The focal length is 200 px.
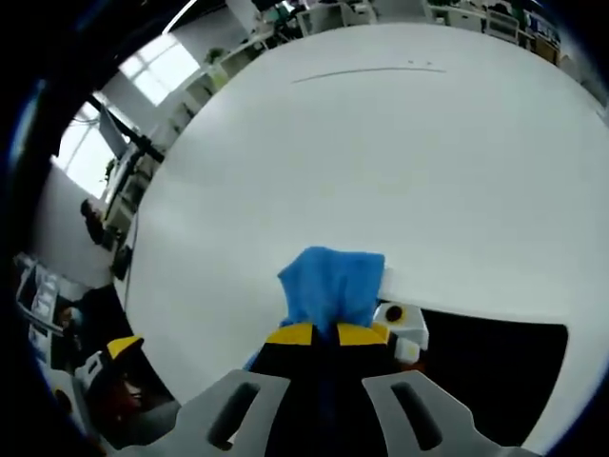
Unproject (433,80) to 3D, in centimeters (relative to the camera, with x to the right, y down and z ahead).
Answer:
(18.0, -23.1, 19.8)

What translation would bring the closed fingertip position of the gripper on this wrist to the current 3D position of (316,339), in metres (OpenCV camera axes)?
(-0.011, -0.003, -0.039)

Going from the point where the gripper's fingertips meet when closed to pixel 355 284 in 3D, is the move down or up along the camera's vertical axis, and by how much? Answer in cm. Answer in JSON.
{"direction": "up", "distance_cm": 2.5}

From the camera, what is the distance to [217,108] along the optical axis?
45.8cm

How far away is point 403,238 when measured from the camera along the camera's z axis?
0.140m

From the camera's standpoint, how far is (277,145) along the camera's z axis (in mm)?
243

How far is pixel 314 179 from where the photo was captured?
0.195m

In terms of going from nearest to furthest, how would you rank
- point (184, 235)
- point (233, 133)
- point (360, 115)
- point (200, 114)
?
point (360, 115) → point (184, 235) → point (233, 133) → point (200, 114)

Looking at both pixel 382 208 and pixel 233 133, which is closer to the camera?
pixel 382 208

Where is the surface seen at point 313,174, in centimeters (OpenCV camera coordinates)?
(-0.1, -5.8, 19.8)

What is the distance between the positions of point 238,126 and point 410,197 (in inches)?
13.06

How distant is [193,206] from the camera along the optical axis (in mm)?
269

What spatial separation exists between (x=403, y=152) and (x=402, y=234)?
85mm

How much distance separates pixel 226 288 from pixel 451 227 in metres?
0.210

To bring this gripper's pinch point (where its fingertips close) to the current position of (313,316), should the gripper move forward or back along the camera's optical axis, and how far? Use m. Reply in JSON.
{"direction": "back", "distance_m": 0.024}

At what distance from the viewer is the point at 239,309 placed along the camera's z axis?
0.552ft

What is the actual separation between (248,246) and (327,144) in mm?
139

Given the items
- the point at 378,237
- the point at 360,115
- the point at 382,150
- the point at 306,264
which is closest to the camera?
the point at 306,264

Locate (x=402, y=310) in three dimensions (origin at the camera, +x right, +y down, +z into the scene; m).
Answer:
(0.055, 0.050, 0.112)

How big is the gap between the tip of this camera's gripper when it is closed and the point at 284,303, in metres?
0.046

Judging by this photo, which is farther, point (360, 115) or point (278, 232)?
point (360, 115)

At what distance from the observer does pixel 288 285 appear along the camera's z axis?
122 millimetres

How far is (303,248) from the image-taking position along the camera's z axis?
16.9 centimetres

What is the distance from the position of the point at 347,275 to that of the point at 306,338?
1.75 inches

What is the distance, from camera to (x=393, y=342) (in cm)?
10.2

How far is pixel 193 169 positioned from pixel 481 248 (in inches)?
17.34
